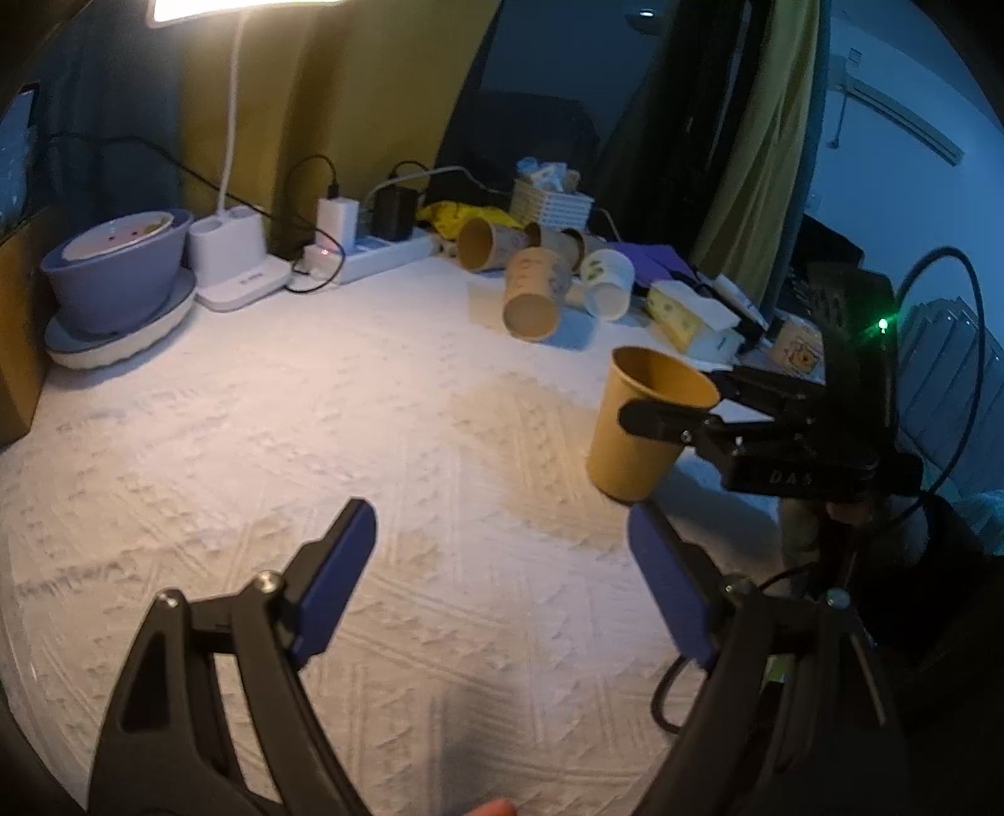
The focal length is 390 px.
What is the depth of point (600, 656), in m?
0.148
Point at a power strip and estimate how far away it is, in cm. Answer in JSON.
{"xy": [371, 256], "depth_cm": 38.9}
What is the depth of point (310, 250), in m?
0.365
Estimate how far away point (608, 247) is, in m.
0.534
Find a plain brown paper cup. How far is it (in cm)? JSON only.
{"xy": [538, 276], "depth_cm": 34.2}
